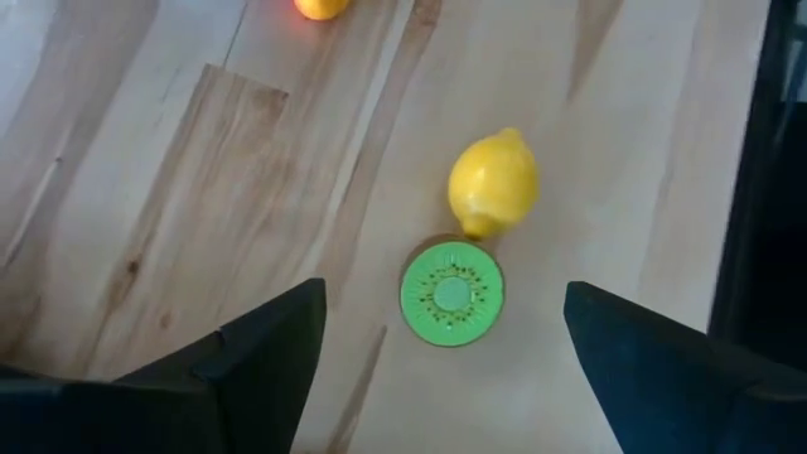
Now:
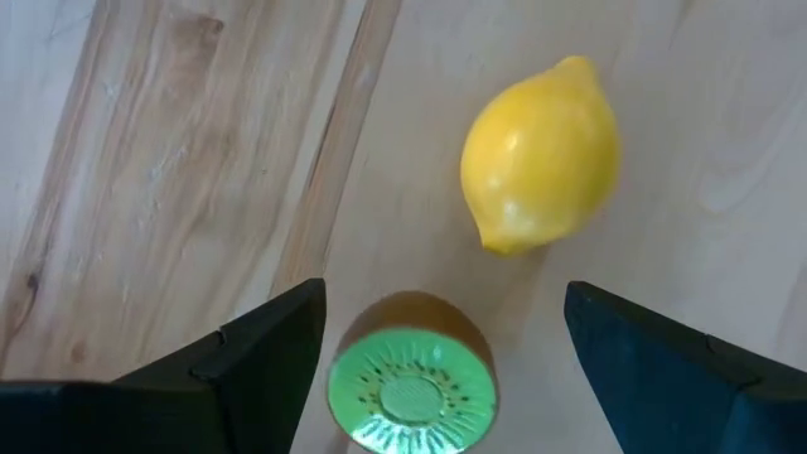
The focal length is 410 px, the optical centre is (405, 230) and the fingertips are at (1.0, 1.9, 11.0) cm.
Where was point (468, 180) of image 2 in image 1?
[453, 196]
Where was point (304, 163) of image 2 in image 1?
[341, 185]
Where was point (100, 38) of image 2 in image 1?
[201, 98]
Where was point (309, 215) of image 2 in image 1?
[344, 220]
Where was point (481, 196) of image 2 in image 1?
[461, 204]
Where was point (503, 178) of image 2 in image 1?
[476, 194]
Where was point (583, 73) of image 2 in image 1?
[515, 137]
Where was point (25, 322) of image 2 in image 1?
[125, 297]
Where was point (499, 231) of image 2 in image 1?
[474, 223]
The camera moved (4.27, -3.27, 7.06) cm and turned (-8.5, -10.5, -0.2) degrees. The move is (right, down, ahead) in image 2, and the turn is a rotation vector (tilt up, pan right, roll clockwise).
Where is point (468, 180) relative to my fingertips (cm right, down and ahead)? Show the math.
Match in image 1: (453, 196)
Lens distortion: small
With the camera's turn undone = (453, 196) rotated by (8.5, 10.5, 0.2) degrees = (534, 131)
Parallax in x = 534 - 468 = 66 px
Pixels from centre = 534 - 405 = 129 px
Depth = (focal length * move right - pixels from centre * move ahead) / parallax = (410 * 4.27 - 129 * 7.06) / 66 = (1750.7 - 910.74) / 66 = 839.96 / 66 = 12.7 cm
Right of the camera = (x - centre x) * depth / focal length = (468 - 405) * 12.7 / 410 = 2.0 cm
Down from the camera = (y - centre y) * depth / focal length = (180 - 230) * 12.7 / 410 = -1.5 cm
From the fingertips = (right, down, depth) - fingertips = (2.0, -1.5, 12.7) - (1.0, 1.9, 11.0) = (1.0, -3.4, 1.7) cm
Between the fingers? no
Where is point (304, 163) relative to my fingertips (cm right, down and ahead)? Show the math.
Match in image 1: (341, 185)
Lens distortion: small
With the camera's turn undone = (341, 185) rotated by (8.5, 10.5, 0.2) degrees = (416, 123)
Parallax in x = 416 - 304 = 112 px
Pixels from centre = 416 - 405 = 11 px
Depth = (focal length * move right - pixels from centre * move ahead) / parallax = (410 * 4.27 - 11 * 7.06) / 112 = (1750.7 - 77.66) / 112 = 1673.04 / 112 = 14.9 cm
Right of the camera = (x - centre x) * depth / focal length = (304 - 405) * 14.9 / 410 = -3.7 cm
Down from the camera = (y - centre y) * depth / focal length = (163 - 230) * 14.9 / 410 = -2.4 cm
From the fingertips = (right, down, depth) - fingertips = (-3.7, -2.4, 14.9) - (1.0, 1.9, 11.0) = (-4.7, -4.3, 3.9) cm
Between the fingers? no
